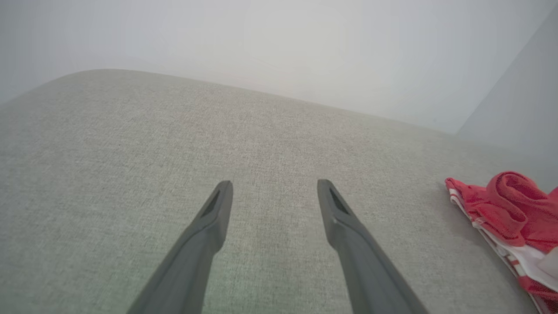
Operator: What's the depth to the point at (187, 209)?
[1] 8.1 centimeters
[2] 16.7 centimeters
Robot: [2]
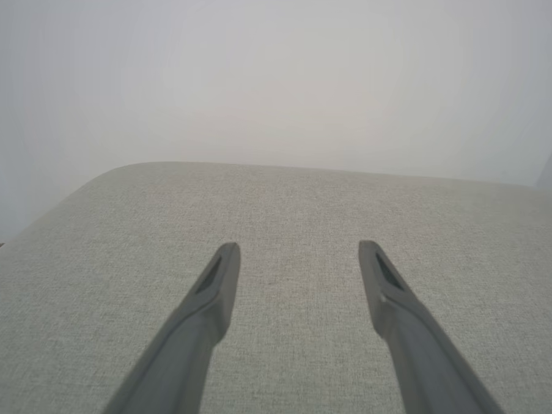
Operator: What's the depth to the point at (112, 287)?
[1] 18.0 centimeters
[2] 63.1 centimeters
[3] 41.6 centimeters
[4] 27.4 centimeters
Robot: [4]
